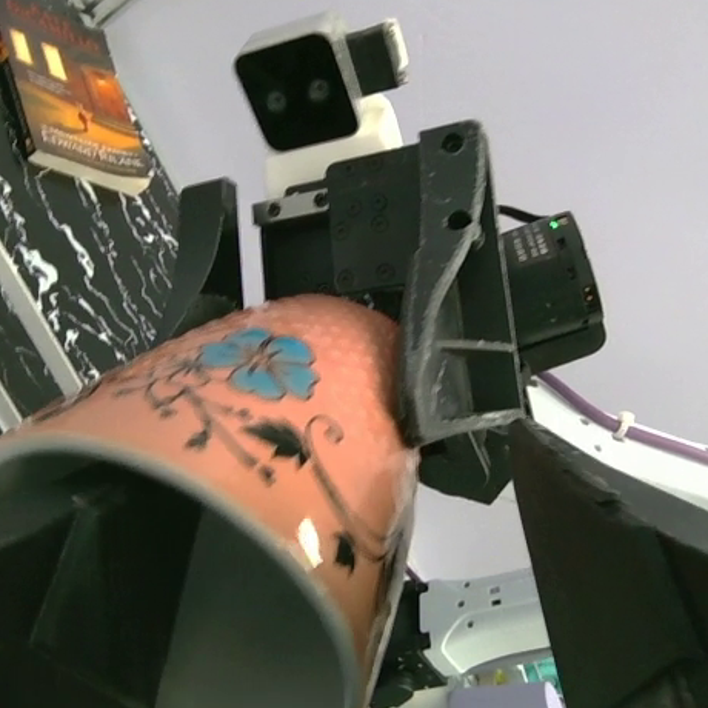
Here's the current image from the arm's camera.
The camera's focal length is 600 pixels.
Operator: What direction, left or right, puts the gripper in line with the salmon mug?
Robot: left
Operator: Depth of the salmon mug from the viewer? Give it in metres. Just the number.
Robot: 0.105
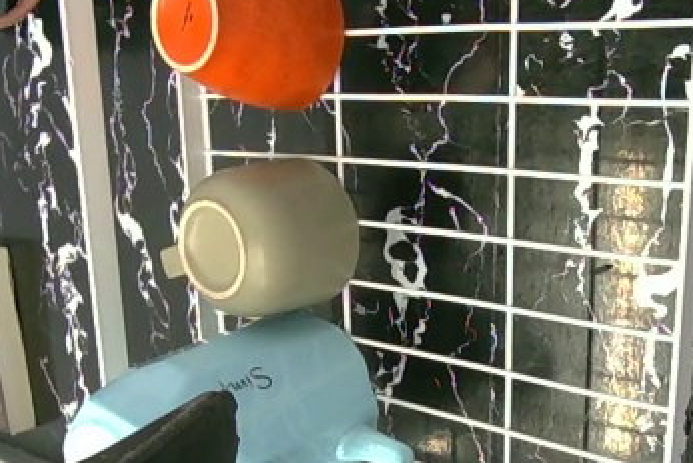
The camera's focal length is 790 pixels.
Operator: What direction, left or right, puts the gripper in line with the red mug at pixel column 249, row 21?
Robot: left
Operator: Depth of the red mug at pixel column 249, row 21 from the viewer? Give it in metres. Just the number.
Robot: 0.289
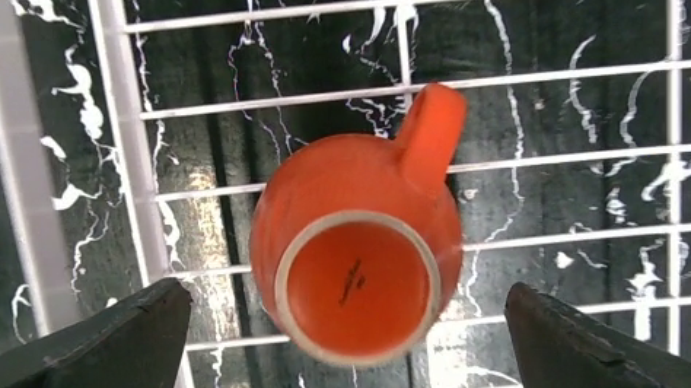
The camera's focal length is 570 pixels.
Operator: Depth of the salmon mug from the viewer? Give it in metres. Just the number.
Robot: 0.129
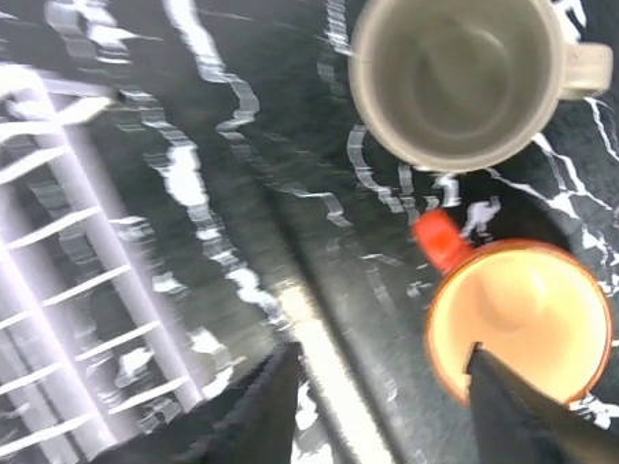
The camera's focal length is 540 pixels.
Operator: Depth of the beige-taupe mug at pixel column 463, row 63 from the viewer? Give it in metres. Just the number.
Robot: 0.219
